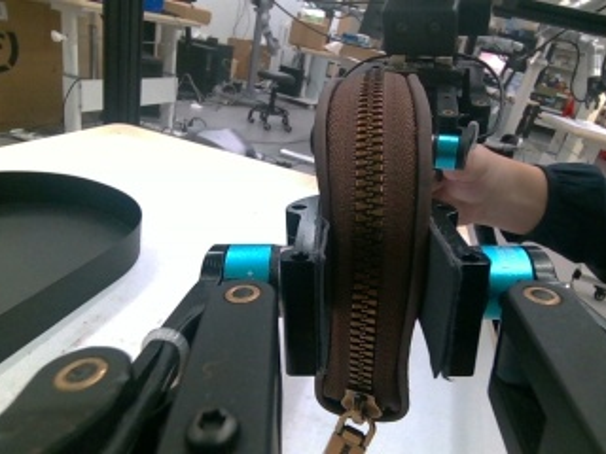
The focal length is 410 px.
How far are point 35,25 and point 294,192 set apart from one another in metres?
2.304

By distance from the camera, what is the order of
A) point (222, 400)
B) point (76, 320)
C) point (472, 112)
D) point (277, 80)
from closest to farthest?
point (222, 400) < point (472, 112) < point (76, 320) < point (277, 80)

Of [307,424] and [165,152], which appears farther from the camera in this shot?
[165,152]

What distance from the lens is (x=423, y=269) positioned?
0.091 meters

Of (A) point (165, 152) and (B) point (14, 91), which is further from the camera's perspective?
(B) point (14, 91)

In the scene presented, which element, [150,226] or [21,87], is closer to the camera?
[150,226]

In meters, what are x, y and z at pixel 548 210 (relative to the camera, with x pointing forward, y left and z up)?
(0.315, -0.196, 0.013)

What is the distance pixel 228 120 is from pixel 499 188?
3.264 meters

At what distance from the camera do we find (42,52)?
2.214m

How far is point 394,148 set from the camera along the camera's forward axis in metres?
0.087

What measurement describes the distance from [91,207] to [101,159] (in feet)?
0.488

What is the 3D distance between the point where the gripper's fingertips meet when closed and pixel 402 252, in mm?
23

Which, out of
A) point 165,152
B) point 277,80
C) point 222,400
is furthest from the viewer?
point 277,80

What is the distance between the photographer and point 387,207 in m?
0.088

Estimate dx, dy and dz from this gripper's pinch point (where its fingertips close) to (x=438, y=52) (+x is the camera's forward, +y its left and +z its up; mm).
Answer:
(111, -58, 105)

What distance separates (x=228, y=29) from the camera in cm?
396.3

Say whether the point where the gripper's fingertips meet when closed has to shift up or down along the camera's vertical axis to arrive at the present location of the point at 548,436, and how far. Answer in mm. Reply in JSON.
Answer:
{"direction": "down", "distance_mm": 21}

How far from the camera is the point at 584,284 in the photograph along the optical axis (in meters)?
1.881

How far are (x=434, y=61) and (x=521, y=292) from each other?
7.59 inches

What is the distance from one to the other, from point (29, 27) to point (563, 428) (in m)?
2.704

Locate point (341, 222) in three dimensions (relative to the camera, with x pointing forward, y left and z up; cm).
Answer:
(9.1, -0.9, 0.1)

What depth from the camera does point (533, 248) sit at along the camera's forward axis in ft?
0.275

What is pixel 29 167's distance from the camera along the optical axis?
17.54 inches

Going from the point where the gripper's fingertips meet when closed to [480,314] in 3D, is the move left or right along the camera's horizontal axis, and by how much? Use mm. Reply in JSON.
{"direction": "right", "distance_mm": 17}

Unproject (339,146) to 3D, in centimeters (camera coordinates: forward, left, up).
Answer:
(9.1, -0.8, 1.8)

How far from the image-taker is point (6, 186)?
35.7 centimetres

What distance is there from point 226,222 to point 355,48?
2.349 m
